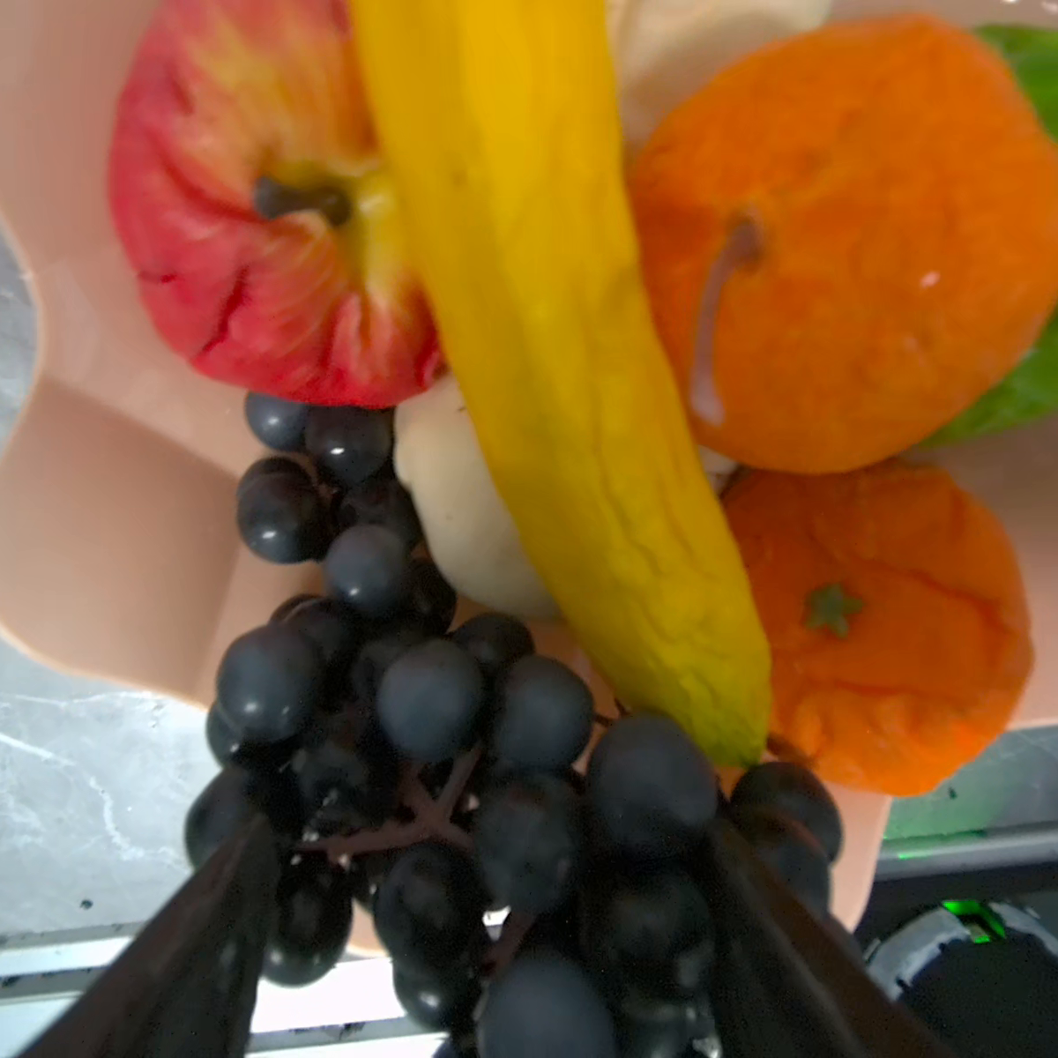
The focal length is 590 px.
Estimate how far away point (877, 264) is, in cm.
7.0
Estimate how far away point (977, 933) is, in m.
0.18
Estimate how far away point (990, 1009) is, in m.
0.17
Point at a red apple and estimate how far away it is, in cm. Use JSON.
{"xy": [254, 207], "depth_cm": 8.3}
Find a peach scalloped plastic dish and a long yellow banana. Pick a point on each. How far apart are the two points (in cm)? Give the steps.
Peach scalloped plastic dish: pixel (113, 570), depth ~ 12.6 cm
Long yellow banana: pixel (488, 78), depth ~ 5.9 cm
Gap across the image ~ 9.4 cm
Depth gap = 12.6 - 5.9 = 6.7 cm
Distance = sqrt(gap across the image**2 + depth gap**2) = sqrt(9.4**2 + 6.7**2) = 11.5 cm
